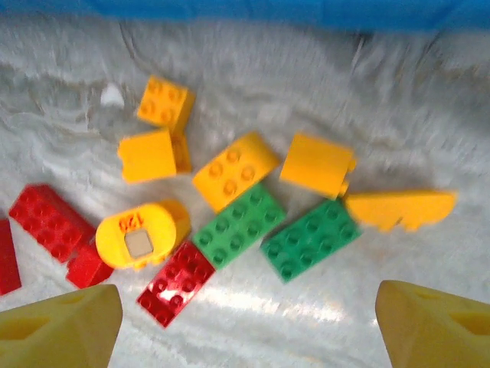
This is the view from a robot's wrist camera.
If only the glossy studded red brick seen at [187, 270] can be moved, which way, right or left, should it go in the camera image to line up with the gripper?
right

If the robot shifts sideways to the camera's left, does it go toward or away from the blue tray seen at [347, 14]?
away from

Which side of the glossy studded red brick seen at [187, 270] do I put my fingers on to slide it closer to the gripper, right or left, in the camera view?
left

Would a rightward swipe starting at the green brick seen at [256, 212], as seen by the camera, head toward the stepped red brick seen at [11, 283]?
no

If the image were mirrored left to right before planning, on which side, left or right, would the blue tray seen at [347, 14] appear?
left

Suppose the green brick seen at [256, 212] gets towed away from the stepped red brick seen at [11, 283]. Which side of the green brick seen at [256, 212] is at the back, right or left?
left

